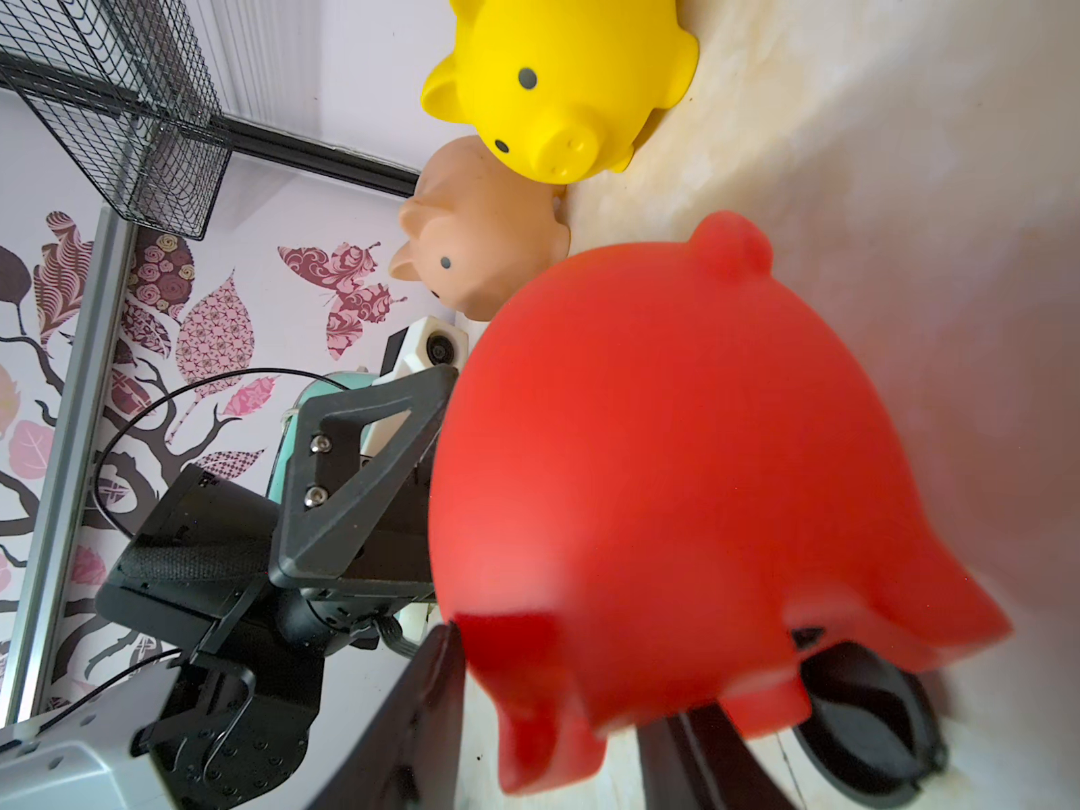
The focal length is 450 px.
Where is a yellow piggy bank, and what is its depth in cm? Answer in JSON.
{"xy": [558, 74], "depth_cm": 18.5}
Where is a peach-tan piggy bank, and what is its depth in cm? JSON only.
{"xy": [486, 234], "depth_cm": 28.7}
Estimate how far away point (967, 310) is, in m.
0.102
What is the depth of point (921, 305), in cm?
11.0
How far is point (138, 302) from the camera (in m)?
0.611
